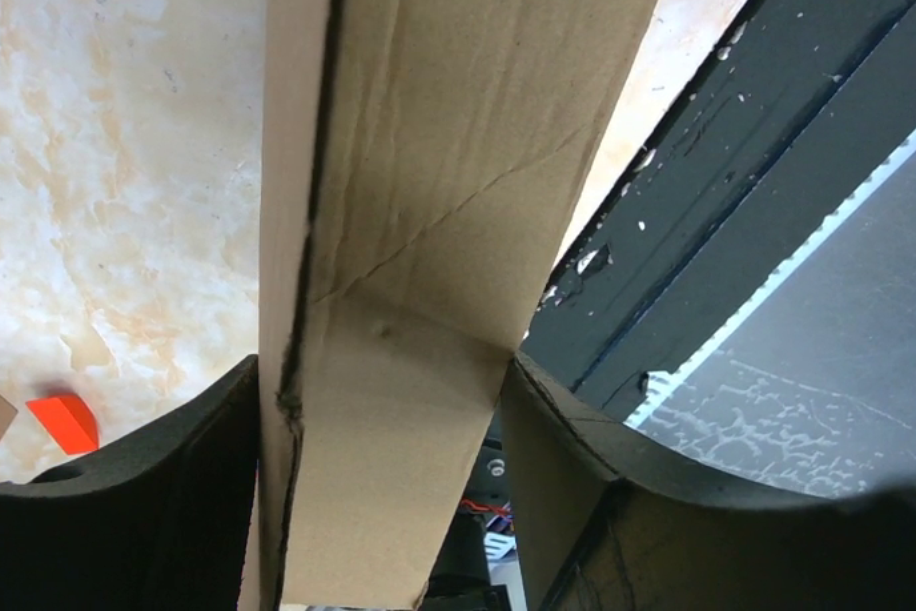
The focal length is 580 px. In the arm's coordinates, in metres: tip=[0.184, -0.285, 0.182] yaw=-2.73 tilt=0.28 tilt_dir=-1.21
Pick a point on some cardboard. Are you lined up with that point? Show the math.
Cardboard: pixel (445, 75)
Going straight down, the gripper lands at: (386, 366)
Error right in the image ≈ 0.010 m
Error up in the image ≈ 0.075 m
Image right, in the arm's axes = (cos(yaw), sin(yaw)) = (cos(-2.73), sin(-2.73)) = (-0.916, -0.400)
Image up, in the arm's axes = (-sin(yaw), cos(yaw)) = (0.400, -0.916)
Move = error right * image right + error up * image up = 0.010 * (-0.916, -0.400) + 0.075 * (0.400, -0.916) = (0.021, -0.073) m
New position = tip + move = (0.184, -0.285) + (0.021, -0.073) = (0.205, -0.358) m
Distance to move = sqrt(0.021^2 + (-0.073)^2) = 0.076 m
Lined up (within 0.02 m)? 0.076 >= 0.02, so no
